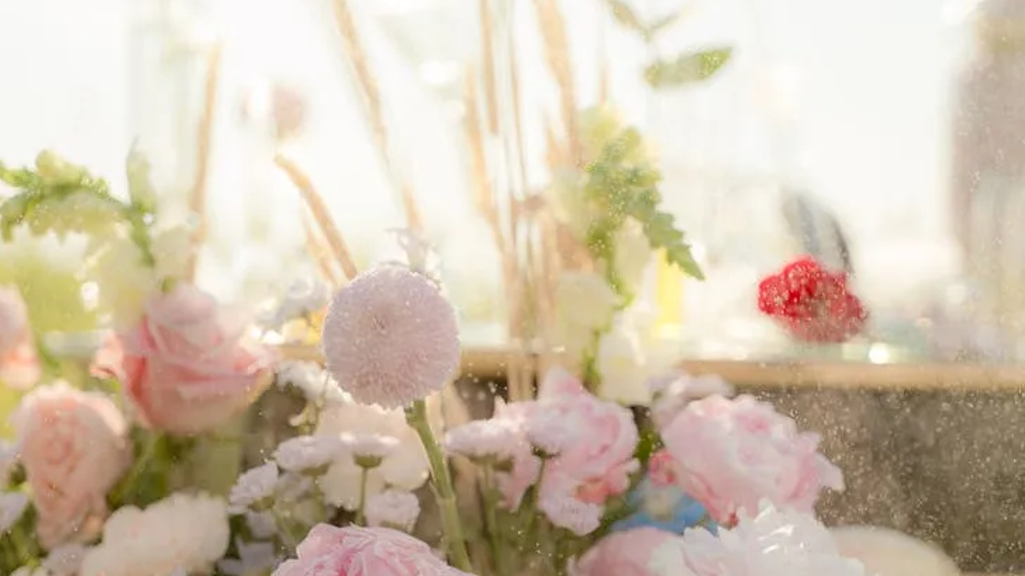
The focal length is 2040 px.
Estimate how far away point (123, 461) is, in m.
1.06
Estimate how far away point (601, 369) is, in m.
1.00
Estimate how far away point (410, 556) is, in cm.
79.5
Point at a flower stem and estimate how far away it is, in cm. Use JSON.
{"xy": [441, 487], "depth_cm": 86.0}
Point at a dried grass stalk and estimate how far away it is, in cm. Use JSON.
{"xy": [368, 86], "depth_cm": 103.0}
